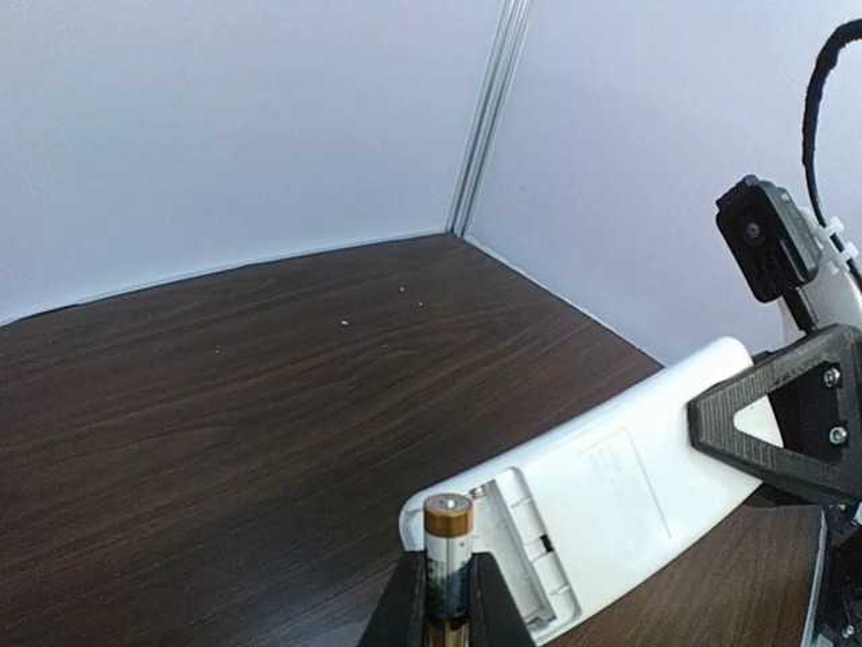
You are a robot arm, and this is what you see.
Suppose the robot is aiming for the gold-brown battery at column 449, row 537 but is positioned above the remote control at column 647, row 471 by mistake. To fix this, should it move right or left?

Left.

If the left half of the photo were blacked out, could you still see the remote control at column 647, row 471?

Yes.

